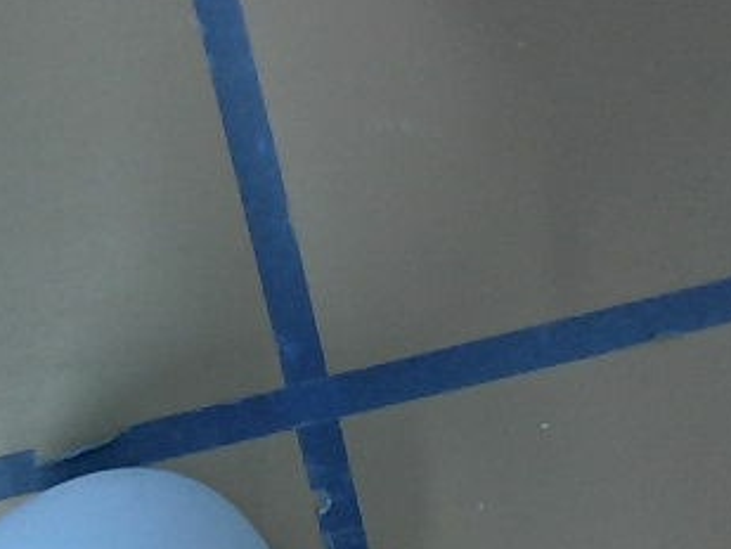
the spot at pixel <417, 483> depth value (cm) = 24.7
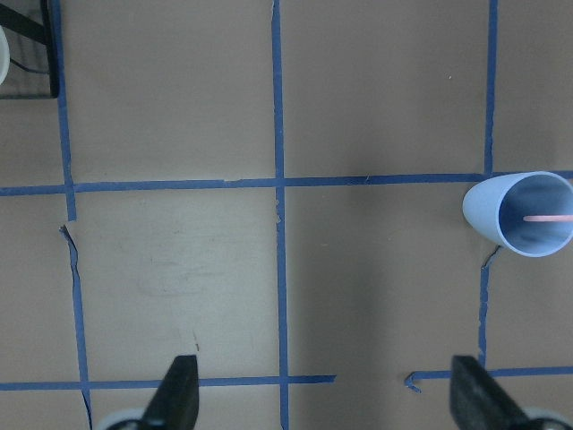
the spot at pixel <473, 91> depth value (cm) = 46.6
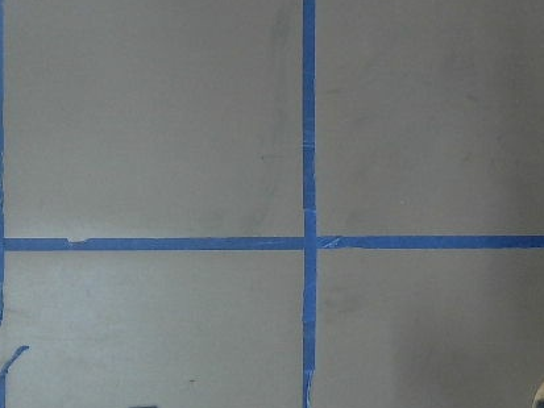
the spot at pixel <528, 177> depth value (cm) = 47.5
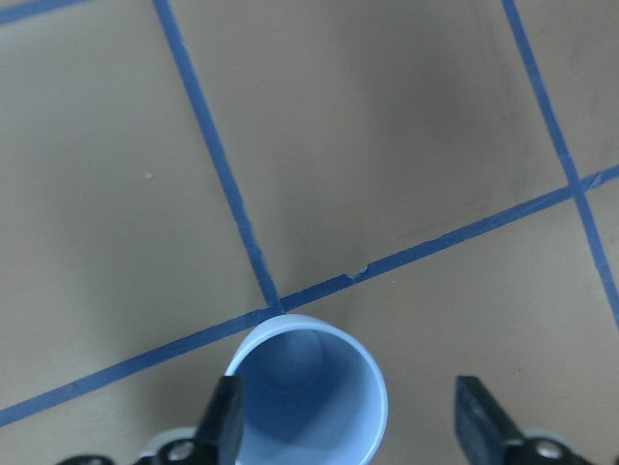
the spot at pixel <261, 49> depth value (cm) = 30.7
